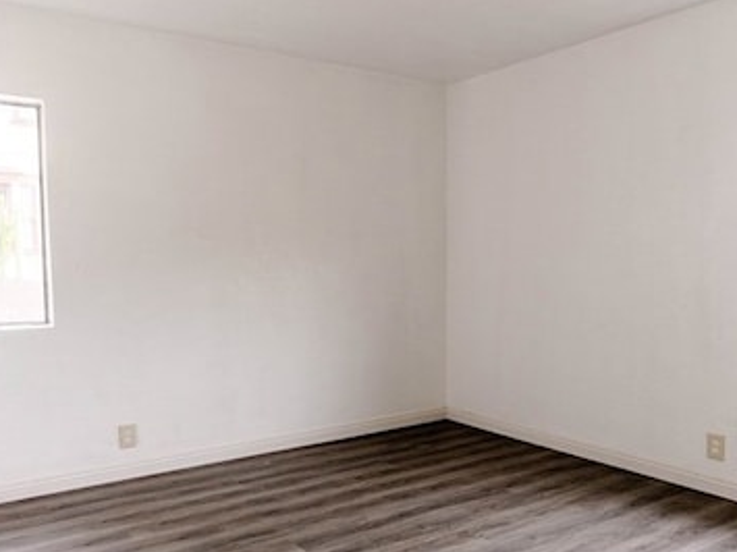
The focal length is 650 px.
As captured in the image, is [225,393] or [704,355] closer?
[704,355]

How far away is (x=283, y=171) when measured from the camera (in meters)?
4.29

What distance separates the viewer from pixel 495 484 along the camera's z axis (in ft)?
11.8

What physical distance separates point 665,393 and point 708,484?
52 cm

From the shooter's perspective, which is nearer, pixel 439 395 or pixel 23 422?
pixel 23 422

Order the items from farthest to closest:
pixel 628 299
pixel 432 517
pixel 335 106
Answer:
pixel 335 106 > pixel 628 299 > pixel 432 517

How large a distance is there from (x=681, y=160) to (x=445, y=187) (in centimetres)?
189

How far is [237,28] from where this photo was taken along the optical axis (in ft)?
12.4

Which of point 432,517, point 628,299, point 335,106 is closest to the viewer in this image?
point 432,517

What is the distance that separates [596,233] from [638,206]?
1.03 feet

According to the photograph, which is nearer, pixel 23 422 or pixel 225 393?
pixel 23 422

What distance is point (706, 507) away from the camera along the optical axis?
3.20 metres

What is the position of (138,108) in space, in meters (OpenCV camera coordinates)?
(-1.31, -0.94, 3.77)

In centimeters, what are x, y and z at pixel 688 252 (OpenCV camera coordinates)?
(174, -12, 353)

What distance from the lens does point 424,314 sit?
196 inches

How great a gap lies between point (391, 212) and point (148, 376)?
2065 mm

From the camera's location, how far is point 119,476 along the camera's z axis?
3.68m

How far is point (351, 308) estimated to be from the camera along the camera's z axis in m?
4.60

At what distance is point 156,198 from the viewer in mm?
3815

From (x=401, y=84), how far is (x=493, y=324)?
1.88 meters

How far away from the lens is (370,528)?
299 cm

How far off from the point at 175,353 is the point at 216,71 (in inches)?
68.1

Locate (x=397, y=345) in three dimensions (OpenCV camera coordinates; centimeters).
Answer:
(22, 53, 484)
